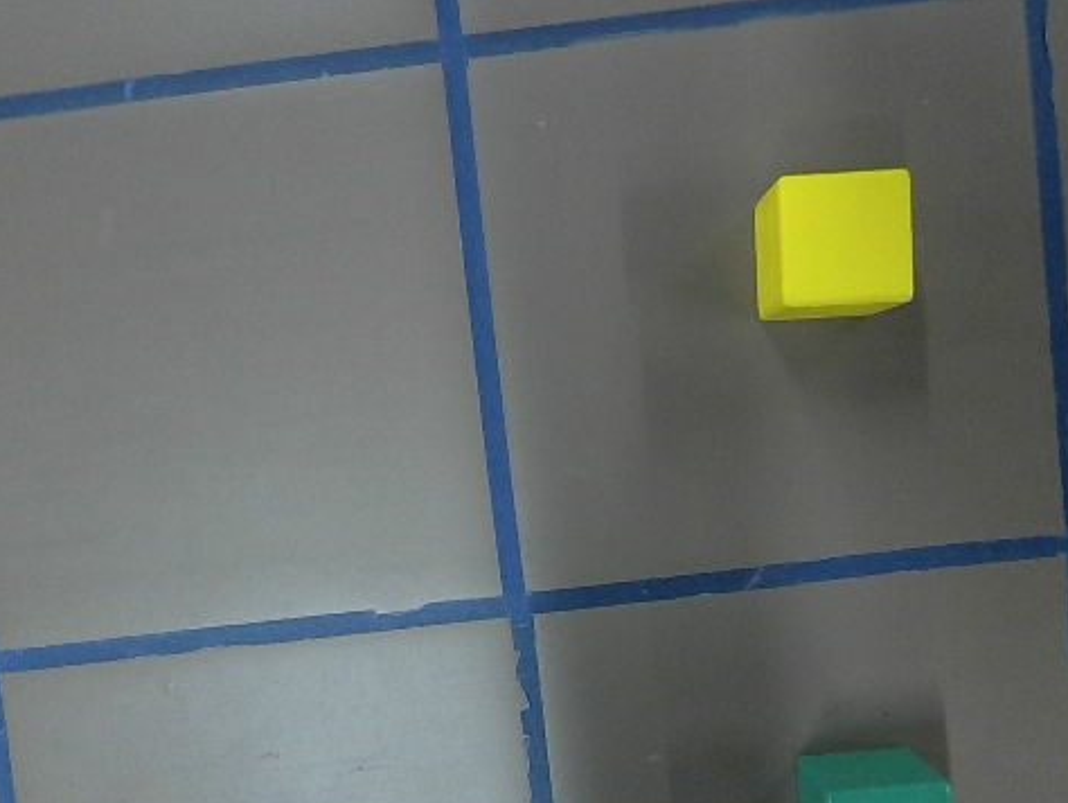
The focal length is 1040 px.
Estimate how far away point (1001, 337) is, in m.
0.44
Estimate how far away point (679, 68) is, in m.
0.44
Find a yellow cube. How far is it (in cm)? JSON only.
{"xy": [834, 231], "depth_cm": 39.3}
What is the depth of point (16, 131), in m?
0.45
